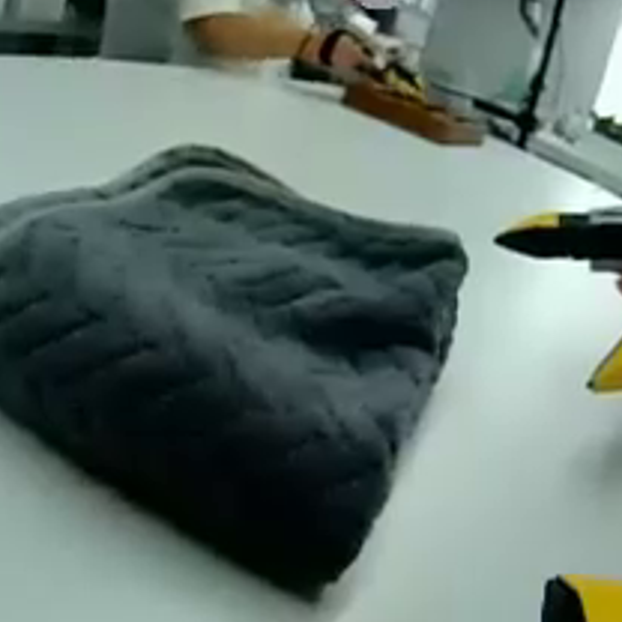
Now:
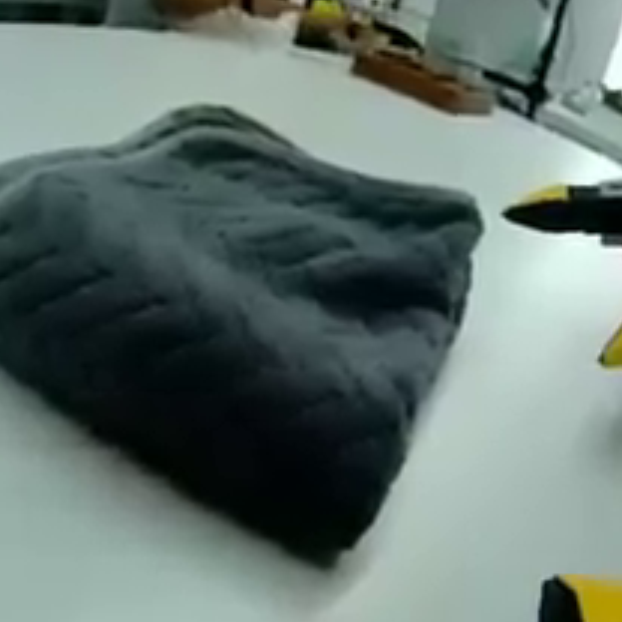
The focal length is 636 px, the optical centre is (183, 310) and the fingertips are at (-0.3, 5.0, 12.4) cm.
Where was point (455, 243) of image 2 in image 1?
[440, 281]
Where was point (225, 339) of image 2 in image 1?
[213, 382]
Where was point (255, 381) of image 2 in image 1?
[242, 423]
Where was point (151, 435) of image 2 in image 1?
[141, 475]
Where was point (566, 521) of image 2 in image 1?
[553, 547]
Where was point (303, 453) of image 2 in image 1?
[289, 492]
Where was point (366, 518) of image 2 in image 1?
[350, 554]
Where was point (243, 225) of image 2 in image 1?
[233, 267]
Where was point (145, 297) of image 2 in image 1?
[134, 342]
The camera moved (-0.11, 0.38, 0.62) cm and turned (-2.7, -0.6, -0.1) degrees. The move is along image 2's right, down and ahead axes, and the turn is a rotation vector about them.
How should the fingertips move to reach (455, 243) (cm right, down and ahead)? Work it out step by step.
Same point in image 1: (440, 281)
Lens distortion: too large to triangulate
Estimated depth ≈ 24.8 cm
Right of the camera ≈ 11.4 cm
Down from the camera ≈ -2.8 cm
Offset = (right, down, depth) - fingertips = (11.4, -2.8, 24.8) - (-0.3, 5.0, 12.4) = (11.7, -7.8, 12.4) cm
Between the fingers? no
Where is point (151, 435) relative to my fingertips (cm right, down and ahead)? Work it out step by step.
Same point in image 1: (141, 475)
Lens distortion: small
With the camera's turn undone = (141, 475) rotated by (2.7, 0.6, 0.1) degrees = (148, 443)
Shift in y = 443 - 435 = 8 px, too small to triangulate
Estimated depth ≈ 19.3 cm
Right of the camera = (x - centre x) × depth / focal length = (151 - 183) × 19.3 / 636 = -1.0 cm
Down from the camera = (y - centre y) × depth / focal length = (435 - 310) × 19.3 / 636 = 3.8 cm
Offset = (right, down, depth) - fingertips = (-1.0, 3.8, 19.3) - (-0.3, 5.0, 12.4) = (-0.7, -1.2, 6.9) cm
Between the fingers? no
